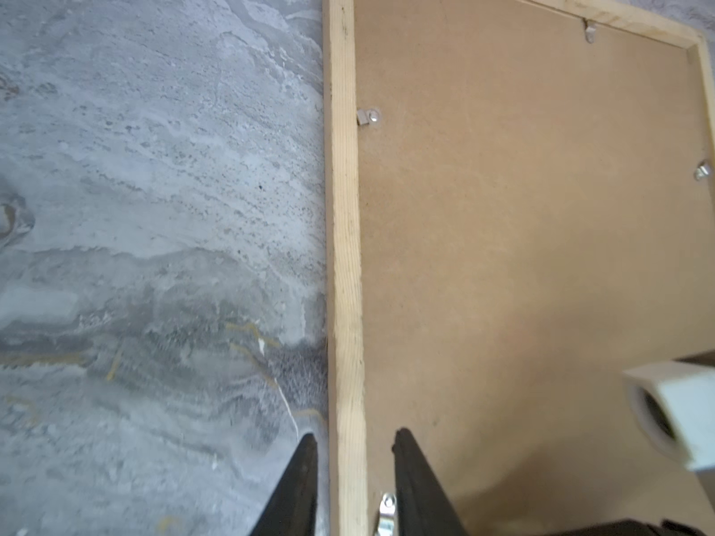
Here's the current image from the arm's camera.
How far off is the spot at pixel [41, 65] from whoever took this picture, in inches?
It's roughly 5.6 inches from the lens.

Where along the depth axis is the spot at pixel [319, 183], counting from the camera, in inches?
Roughly 6.8 inches from the viewpoint.

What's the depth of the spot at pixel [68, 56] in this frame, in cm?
I'd estimate 14.5 centimeters.

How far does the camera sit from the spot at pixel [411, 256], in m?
About 0.172 meters.

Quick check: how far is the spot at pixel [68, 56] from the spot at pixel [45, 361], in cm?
Approximately 13.3 centimeters.

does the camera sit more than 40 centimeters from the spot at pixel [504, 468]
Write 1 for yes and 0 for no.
0

